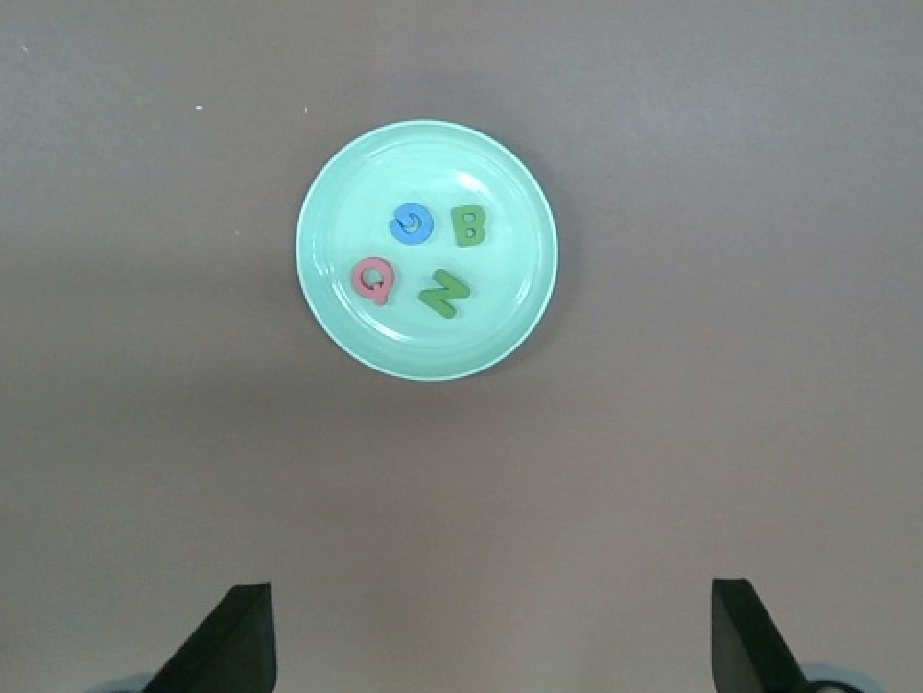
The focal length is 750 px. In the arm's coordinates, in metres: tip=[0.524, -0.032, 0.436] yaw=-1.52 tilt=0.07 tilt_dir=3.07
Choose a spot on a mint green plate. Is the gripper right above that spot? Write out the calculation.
Mint green plate: pixel (428, 238)
Spot straight below the gripper: (526, 300)
Error right in the picture ≈ -0.077 m
Error up in the picture ≈ 0.048 m
Picture right, in the arm's axes = (cos(yaw), sin(yaw)) = (cos(-1.52), sin(-1.52)) = (0.051, -0.999)
Picture up, in the arm's axes = (-sin(yaw), cos(yaw)) = (0.999, 0.051)
Move = error right * picture right + error up * picture up = -0.077 * (0.051, -0.999) + 0.048 * (0.999, 0.051) = (0.044, 0.079) m
New position = tip + move = (0.524, -0.032) + (0.044, 0.079) = (0.568, 0.047) m
Distance to move = sqrt(0.044^2 + 0.079^2) = 0.090 m
Lined up (within 0.02 m)? 0.090 >= 0.02, so no
